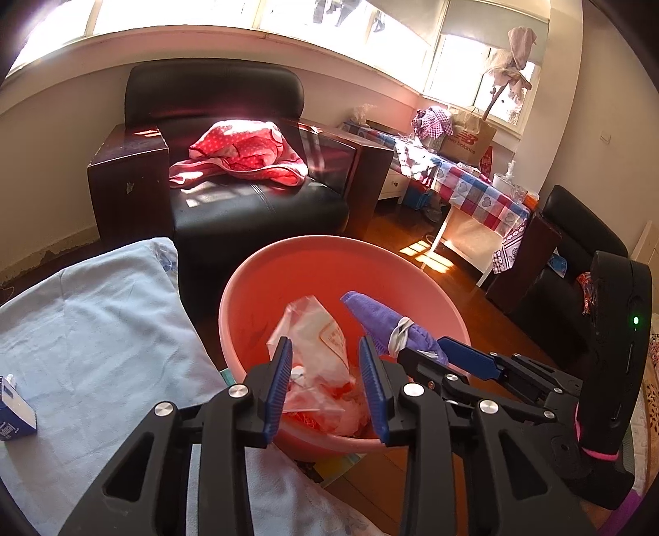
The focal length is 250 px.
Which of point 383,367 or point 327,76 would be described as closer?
point 383,367

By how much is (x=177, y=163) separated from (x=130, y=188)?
35.0cm

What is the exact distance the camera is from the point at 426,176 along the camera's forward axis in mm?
1270

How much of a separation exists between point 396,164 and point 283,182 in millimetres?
912

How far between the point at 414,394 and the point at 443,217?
2.021 metres

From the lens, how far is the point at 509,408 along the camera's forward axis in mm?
84

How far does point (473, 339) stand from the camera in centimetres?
96.6

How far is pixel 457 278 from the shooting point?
1.311 m

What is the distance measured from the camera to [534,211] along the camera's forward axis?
3.266 ft

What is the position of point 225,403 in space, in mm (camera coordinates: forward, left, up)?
(69, 32, -39)

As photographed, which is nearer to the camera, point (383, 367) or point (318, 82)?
point (383, 367)

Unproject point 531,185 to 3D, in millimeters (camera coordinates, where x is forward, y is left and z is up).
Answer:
(1172, -1333, 617)

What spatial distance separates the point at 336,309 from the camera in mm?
323

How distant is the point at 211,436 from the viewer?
0.054m

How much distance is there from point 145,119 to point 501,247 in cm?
166.7

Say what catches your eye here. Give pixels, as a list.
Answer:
- crumpled plastic wrapper [319, 334]
- pale blue sheet [99, 325]
- small blue carton [14, 406]

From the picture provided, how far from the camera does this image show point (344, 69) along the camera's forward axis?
115.2 cm

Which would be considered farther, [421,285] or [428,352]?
[421,285]
